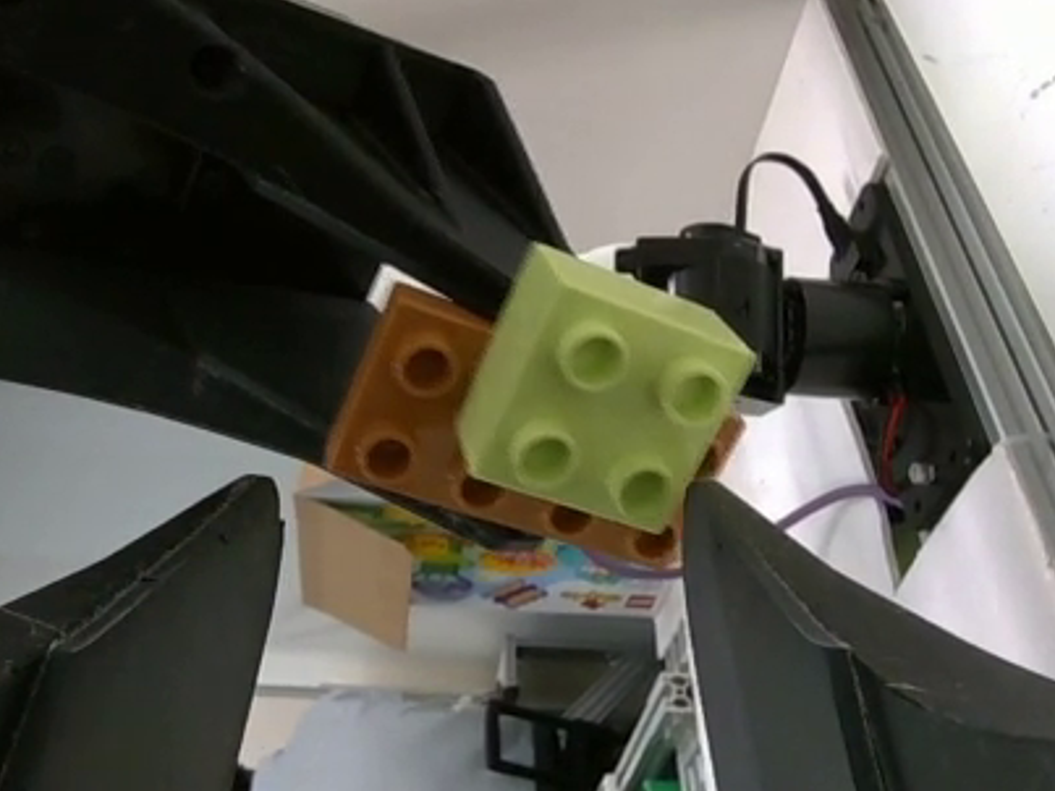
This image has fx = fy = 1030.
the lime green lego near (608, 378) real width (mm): 35
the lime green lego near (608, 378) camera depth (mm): 140
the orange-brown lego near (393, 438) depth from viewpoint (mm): 160
